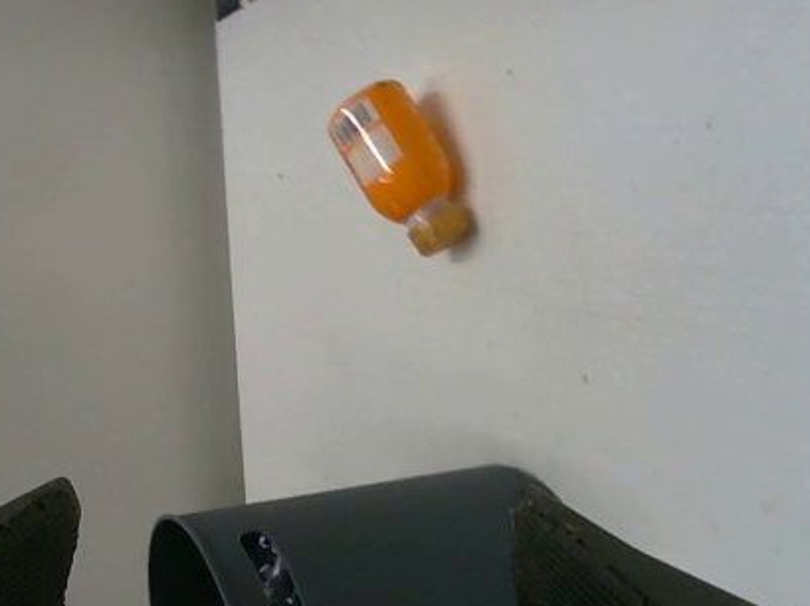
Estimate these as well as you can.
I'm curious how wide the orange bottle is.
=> 6.1 cm
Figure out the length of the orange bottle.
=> 12.3 cm
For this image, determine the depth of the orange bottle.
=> 53.0 cm
